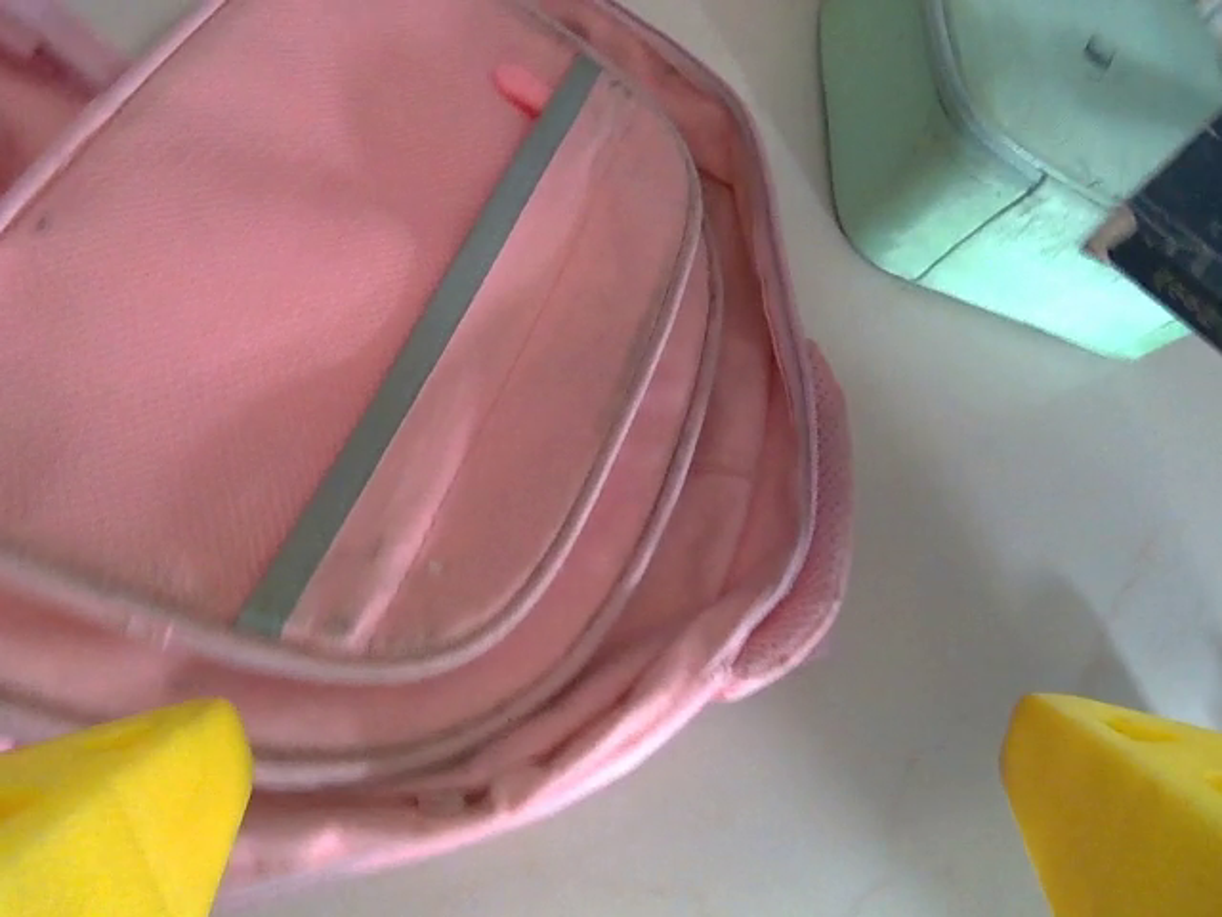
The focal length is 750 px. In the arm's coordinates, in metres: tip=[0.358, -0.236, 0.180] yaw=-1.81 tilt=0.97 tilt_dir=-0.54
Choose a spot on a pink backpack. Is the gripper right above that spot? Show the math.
Pink backpack: at (426, 440)
Where the gripper would land: (456, 766)
Error right in the picture ≈ -0.019 m
Error up in the picture ≈ 0.072 m
Picture right, in the arm's axes = (cos(yaw), sin(yaw)) = (cos(-1.81), sin(-1.81)) = (-0.237, -0.972)
Picture up, in the arm's axes = (-sin(yaw), cos(yaw)) = (0.972, -0.237)
Move = error right × picture right + error up × picture up = -0.019 × (-0.237, -0.972) + 0.072 × (0.972, -0.237) = (0.074, 0.001) m
Target = tip + move = (0.358, -0.236) + (0.074, 0.001) = (0.432, -0.235) m
Length of the move = √(0.074² + 0.001²) = 0.074 m
Lined up (within 0.02 m)? 0.074 ≥ 0.02, so no
